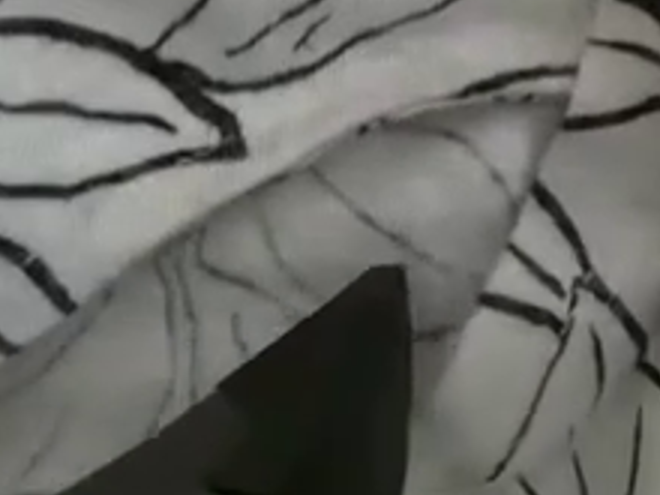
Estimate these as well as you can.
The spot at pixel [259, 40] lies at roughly 11.1cm from the camera.
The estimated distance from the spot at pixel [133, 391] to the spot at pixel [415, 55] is 5.0cm.
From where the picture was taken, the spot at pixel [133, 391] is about 11.7cm away.
